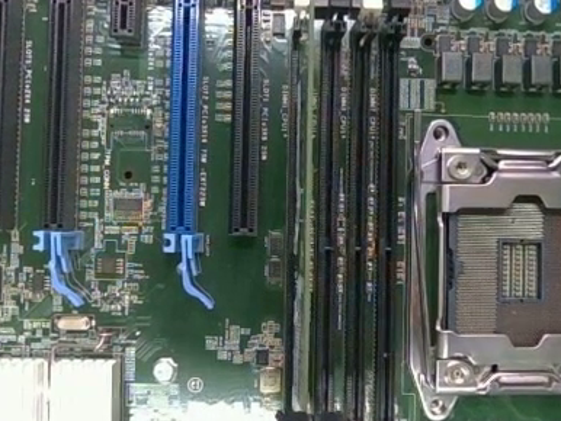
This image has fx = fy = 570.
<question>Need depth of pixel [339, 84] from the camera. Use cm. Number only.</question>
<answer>19.9</answer>
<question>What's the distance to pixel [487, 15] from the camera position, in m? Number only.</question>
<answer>0.202</answer>
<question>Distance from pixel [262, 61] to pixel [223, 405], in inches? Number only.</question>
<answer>4.7</answer>
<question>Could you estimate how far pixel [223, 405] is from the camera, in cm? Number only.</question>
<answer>19.4</answer>
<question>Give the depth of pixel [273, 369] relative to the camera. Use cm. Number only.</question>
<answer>19.5</answer>
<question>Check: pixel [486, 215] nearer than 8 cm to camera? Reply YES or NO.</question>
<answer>NO.</answer>
